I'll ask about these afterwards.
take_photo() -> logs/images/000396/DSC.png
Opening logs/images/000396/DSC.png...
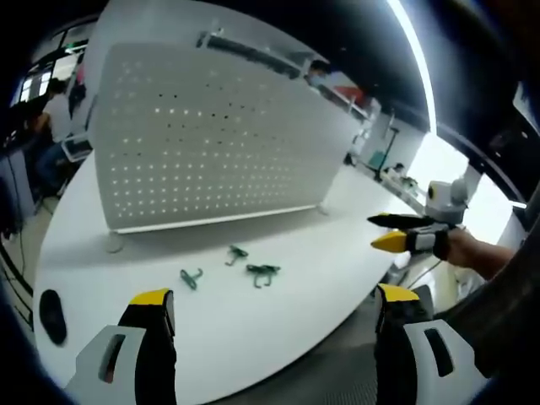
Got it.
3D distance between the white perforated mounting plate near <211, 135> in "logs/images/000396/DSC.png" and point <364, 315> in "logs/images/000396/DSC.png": 52.4 cm
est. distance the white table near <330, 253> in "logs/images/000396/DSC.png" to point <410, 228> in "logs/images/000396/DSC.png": 27.6 cm
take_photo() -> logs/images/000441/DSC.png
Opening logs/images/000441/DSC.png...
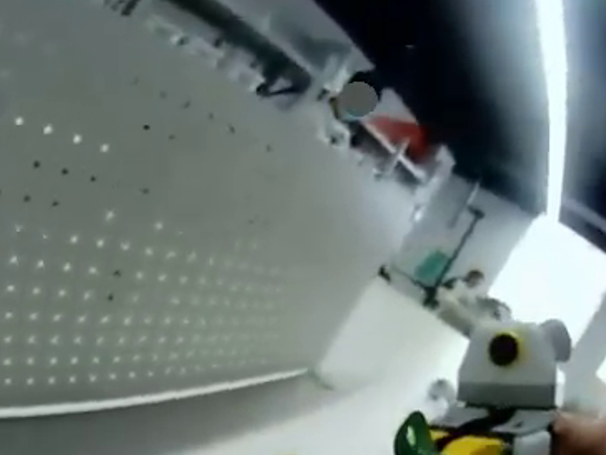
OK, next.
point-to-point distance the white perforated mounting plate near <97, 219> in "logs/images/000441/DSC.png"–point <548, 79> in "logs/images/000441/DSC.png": 296.1 cm
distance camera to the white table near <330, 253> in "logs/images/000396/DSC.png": 48.5 cm
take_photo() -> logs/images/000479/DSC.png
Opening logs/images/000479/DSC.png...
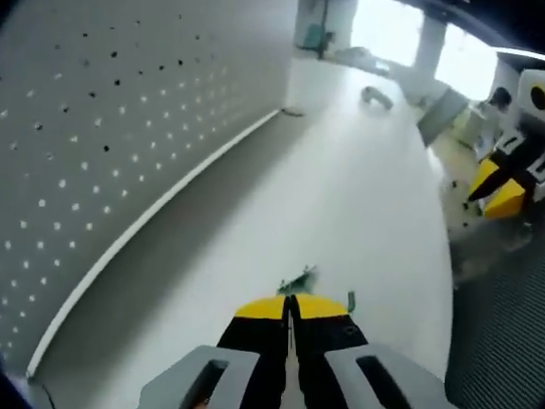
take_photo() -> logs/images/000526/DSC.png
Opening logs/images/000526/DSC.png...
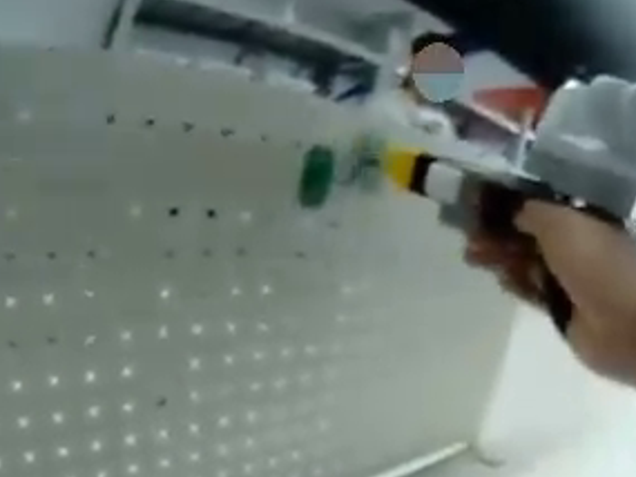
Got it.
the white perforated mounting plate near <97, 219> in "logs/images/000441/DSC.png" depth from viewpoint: 26.1 cm
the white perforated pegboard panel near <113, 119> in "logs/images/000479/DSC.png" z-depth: 13.4 cm
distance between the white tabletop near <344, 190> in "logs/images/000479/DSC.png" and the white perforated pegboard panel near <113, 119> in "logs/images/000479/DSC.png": 28.2 cm
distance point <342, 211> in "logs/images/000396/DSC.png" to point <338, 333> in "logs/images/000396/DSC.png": 55.9 cm
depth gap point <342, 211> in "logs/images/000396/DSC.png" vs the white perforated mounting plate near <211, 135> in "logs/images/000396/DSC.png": 45.2 cm
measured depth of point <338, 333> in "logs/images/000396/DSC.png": 28.3 cm
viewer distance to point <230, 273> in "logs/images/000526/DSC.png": 32.4 cm
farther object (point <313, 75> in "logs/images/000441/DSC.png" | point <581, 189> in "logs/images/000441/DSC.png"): point <581, 189> in "logs/images/000441/DSC.png"
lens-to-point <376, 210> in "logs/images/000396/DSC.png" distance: 95.6 cm
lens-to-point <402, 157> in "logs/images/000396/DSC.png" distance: 400.5 cm
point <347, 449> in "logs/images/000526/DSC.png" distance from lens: 43.4 cm
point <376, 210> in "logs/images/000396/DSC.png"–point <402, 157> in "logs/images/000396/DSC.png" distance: 457.6 cm
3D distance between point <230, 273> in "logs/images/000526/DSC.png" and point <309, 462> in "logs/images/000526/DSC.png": 20.6 cm
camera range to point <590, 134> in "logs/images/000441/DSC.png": 260.6 cm
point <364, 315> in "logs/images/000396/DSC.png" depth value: 33.2 cm
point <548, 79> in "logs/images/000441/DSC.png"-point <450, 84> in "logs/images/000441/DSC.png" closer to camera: point <548, 79> in "logs/images/000441/DSC.png"
